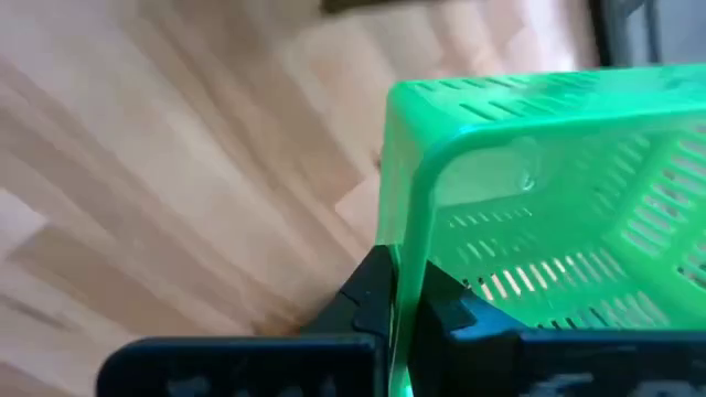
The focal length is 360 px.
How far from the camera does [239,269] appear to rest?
0.265 meters

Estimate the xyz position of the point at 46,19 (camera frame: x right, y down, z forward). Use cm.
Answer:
(-15.4, -8.9, 17.5)

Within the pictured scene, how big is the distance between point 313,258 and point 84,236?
0.152m

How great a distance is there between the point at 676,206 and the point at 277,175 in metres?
0.225

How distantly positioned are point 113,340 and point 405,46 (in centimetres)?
29.1

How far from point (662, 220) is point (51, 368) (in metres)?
0.370

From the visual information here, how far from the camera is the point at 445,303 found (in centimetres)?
6.9

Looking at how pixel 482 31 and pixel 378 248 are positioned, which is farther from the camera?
pixel 482 31

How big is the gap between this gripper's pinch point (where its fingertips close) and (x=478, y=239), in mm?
86

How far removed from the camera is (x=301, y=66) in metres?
0.233

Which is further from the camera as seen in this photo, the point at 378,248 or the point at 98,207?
the point at 98,207

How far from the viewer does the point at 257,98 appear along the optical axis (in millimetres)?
229

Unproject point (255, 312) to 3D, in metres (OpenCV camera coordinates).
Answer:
(-0.082, 0.090, 0.284)

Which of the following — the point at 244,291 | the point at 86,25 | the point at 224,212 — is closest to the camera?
the point at 86,25

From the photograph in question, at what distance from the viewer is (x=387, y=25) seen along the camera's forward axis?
248mm

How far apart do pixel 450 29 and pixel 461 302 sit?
25.3 cm

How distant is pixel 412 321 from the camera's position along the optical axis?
0.079 metres

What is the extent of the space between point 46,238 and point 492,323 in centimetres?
25.2

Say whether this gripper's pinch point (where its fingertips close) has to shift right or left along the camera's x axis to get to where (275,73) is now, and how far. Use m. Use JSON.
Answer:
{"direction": "left", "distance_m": 0.064}

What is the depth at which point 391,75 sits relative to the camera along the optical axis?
26.1cm

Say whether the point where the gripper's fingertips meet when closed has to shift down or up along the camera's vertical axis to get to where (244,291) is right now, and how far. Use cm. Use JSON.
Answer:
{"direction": "down", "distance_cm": 5.2}

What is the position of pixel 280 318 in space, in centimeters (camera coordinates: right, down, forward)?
(-6.4, 9.8, 29.6)

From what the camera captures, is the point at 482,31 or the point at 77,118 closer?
the point at 77,118

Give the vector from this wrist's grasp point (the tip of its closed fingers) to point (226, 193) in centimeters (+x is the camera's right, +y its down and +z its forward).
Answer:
(-10.0, -2.3, 13.3)

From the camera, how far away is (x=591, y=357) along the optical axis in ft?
0.114

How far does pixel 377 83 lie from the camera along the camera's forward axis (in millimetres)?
259

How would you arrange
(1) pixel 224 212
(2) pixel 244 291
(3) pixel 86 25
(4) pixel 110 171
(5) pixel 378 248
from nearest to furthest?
(5) pixel 378 248 < (3) pixel 86 25 < (4) pixel 110 171 < (1) pixel 224 212 < (2) pixel 244 291
